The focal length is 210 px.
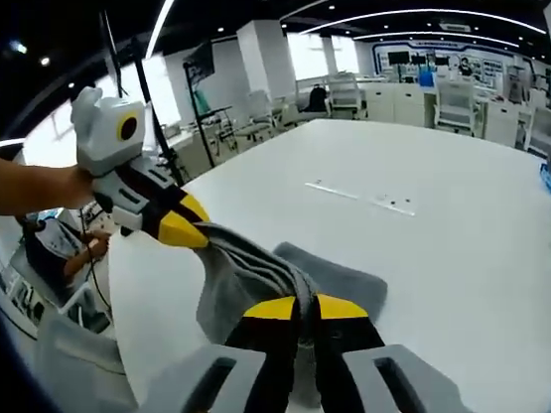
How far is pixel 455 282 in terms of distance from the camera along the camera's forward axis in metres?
0.201

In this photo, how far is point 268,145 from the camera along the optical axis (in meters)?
0.931

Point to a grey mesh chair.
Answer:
[66,368]

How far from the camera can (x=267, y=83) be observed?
416.4 centimetres

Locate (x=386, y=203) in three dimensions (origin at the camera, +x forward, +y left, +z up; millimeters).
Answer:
(390, -228, 7)

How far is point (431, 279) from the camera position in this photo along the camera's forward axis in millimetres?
224

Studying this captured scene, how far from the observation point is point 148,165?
229 mm

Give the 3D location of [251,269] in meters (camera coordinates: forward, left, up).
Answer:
(0.159, 0.019, -0.049)

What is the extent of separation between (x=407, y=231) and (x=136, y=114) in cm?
43.0

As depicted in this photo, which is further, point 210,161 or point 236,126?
point 236,126

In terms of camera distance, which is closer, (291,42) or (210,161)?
(210,161)

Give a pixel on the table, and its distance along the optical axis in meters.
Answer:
[438, 249], 0.258 meters

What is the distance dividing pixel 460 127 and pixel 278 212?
242.5 cm

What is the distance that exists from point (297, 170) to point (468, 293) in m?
0.541

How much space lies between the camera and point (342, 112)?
275.1cm

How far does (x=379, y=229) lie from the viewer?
338mm

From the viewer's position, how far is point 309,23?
163.14 inches

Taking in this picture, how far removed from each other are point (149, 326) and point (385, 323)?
384 millimetres

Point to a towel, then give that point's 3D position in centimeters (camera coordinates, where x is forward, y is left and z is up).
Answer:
(239, 274), at (16.9, 3.1, -5.7)

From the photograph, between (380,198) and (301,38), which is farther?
(301,38)
